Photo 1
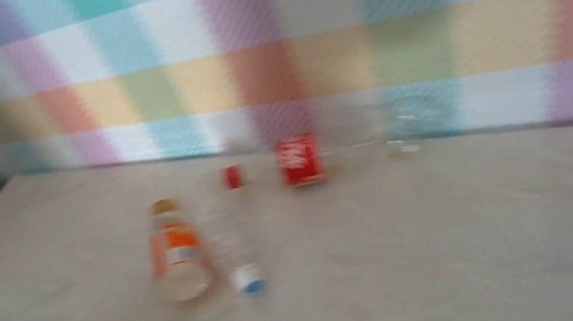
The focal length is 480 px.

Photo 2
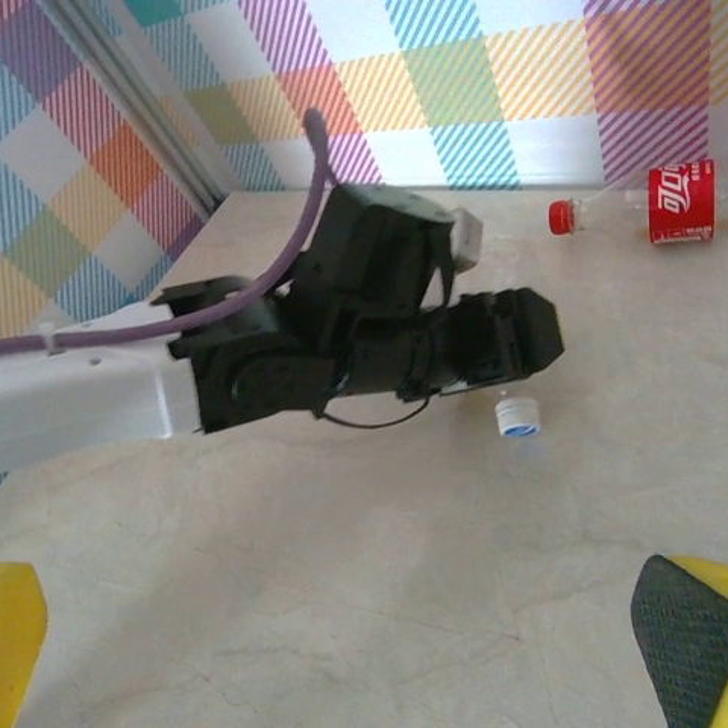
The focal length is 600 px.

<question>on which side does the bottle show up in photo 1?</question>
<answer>Left</answer>
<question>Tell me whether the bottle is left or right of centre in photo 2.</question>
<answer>Right</answer>
